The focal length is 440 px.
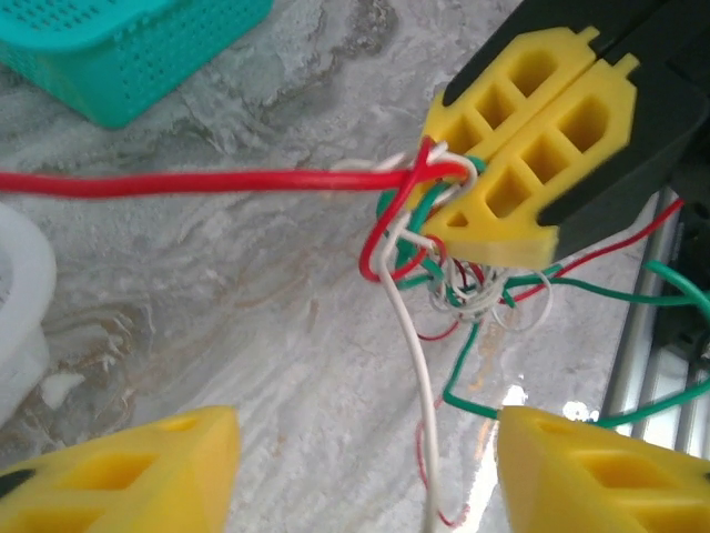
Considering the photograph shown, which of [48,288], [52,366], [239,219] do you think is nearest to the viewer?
[48,288]

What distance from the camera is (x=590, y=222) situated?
0.363 ft

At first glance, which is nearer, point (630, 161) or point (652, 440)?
point (630, 161)

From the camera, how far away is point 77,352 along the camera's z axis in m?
0.251

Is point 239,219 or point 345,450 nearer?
point 345,450

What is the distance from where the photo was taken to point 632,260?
34.9 centimetres

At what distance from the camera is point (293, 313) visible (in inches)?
11.13

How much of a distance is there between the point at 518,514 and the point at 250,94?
1.161 ft

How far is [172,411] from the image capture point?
24.6cm

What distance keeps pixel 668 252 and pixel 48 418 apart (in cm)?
45.3

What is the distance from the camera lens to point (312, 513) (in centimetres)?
23.5

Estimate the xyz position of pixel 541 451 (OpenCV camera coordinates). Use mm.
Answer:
(30, 31, 72)

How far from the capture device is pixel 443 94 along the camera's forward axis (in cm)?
12.2

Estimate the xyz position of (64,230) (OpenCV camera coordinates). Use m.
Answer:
(-0.193, -0.024, 0.281)

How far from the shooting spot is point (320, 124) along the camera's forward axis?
355mm

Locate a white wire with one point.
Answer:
(421, 368)

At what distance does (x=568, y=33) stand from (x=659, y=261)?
317mm

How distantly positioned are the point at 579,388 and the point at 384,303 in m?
0.144
